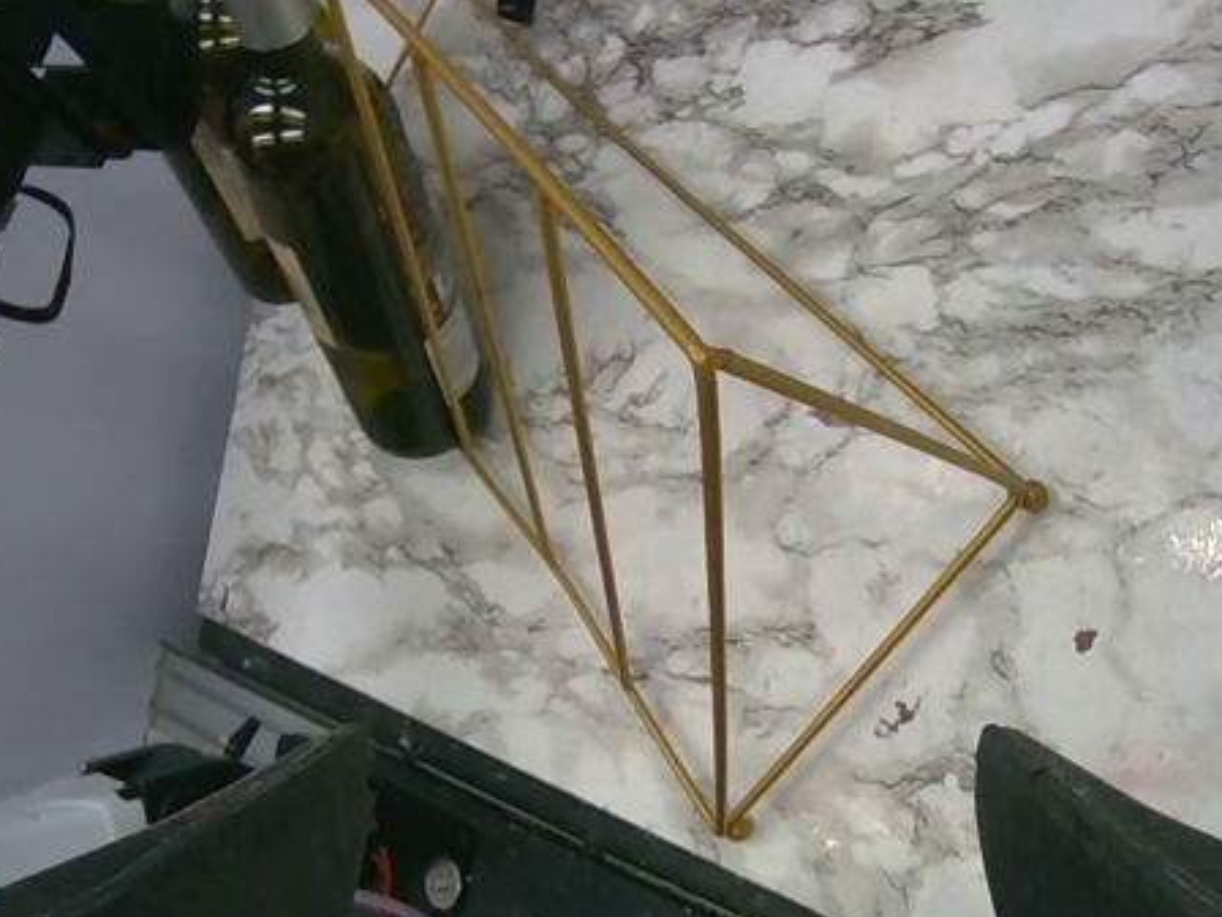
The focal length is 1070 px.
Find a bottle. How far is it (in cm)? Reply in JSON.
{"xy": [300, 140], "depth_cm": 43.5}
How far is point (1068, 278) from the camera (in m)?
0.405
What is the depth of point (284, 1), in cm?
40.5
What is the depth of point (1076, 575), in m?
0.395
